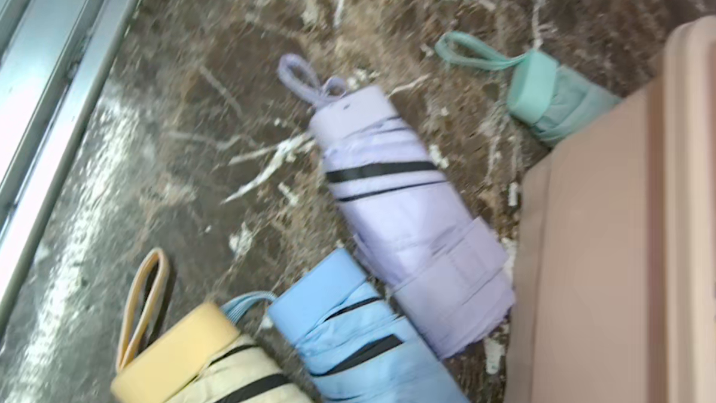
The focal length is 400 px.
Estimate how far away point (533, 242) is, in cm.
27.7
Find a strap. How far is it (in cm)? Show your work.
Position in the image: (491, 60)
Edge pixels: (436, 44), (521, 60)
Apparent span = √((521 − 436)² + (60 − 44)²) = 86 px
True span ≈ 6.9 cm
Depth = focal length × true span ÷ apparent span = 400 × 6.9 ÷ 86 = 32.1 cm
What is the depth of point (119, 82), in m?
0.222
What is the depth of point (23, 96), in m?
0.204
